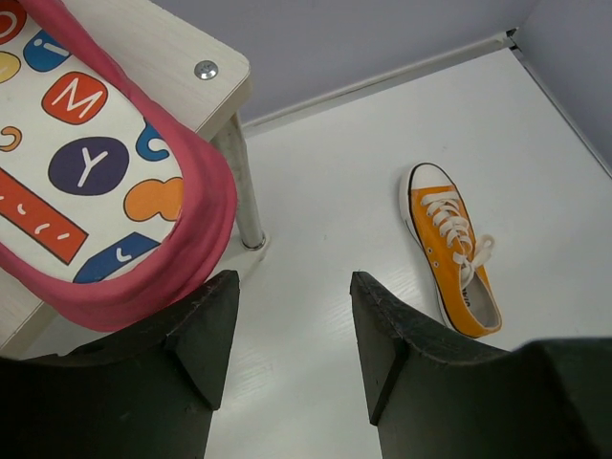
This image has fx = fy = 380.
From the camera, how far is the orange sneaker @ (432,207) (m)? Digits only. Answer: 0.489
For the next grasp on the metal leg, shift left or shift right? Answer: left
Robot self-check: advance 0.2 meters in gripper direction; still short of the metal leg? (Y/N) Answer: N
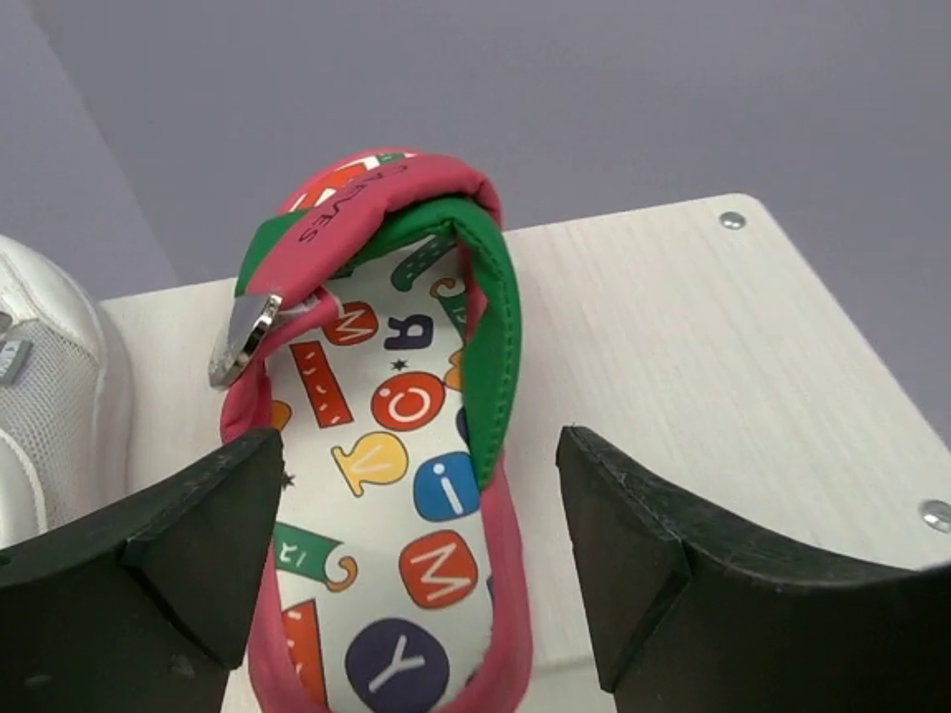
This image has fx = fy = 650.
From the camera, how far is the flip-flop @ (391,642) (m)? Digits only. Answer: 0.172
